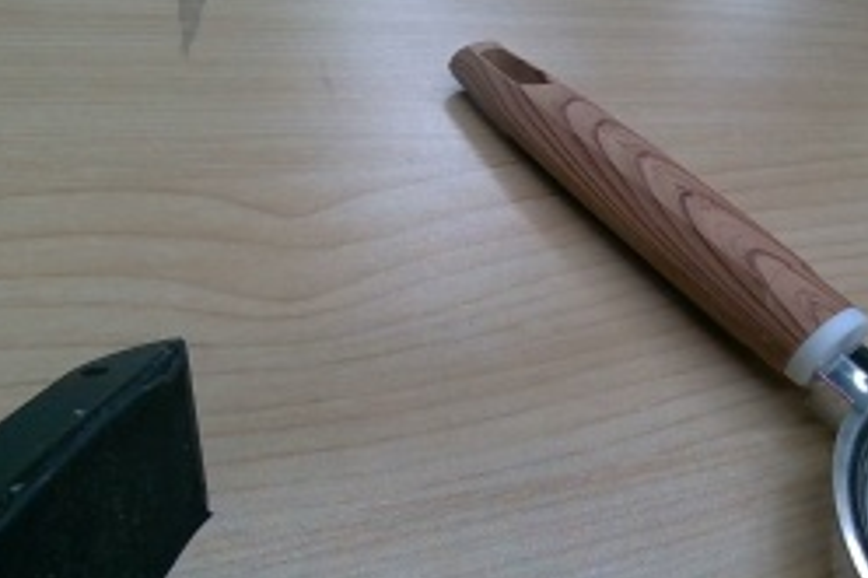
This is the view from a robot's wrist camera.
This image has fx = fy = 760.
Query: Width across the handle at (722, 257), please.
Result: ~0.8 inches.
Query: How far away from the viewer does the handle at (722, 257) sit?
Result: ~5.9 inches.
